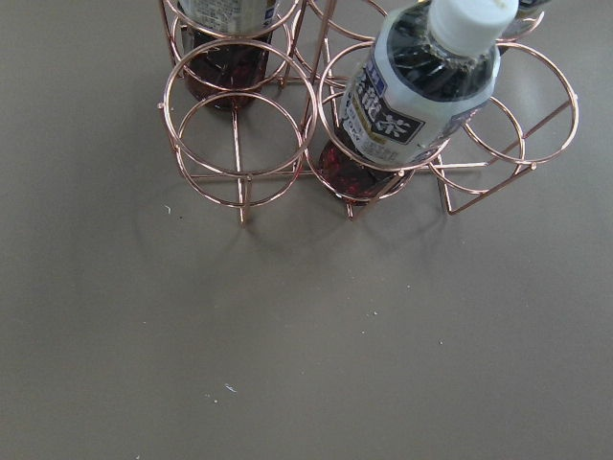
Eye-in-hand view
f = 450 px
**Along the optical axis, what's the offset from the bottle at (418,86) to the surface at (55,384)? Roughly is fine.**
Approximately 11 centimeters

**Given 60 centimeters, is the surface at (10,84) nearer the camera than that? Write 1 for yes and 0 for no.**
1

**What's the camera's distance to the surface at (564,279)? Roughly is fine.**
Approximately 39 centimeters

